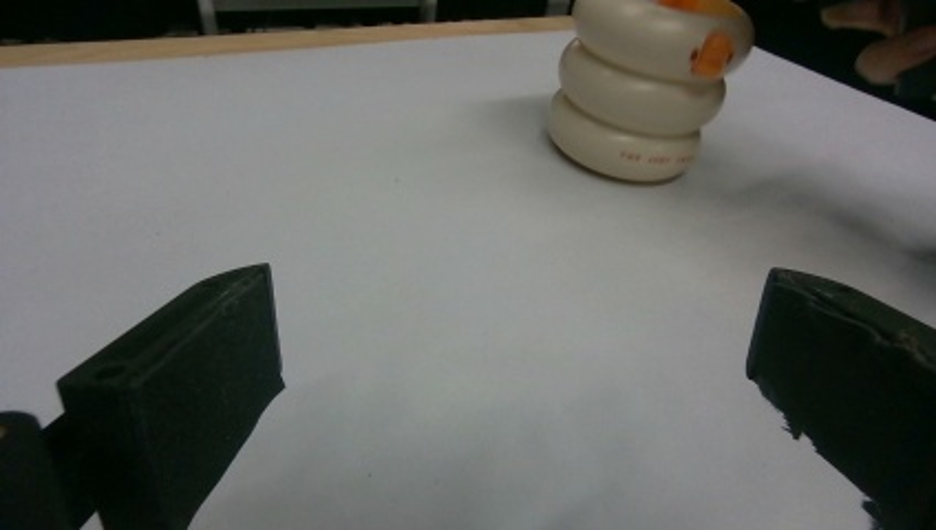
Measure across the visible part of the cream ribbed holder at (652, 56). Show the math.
Real span ≈ 9.4 cm
Edges: (562, 64), (721, 101)
Span in pixels = √((721 - 562)² + (101 - 64)²) = 163 px
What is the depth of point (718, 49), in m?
0.244
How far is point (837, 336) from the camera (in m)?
0.070
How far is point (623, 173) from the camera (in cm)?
29.5
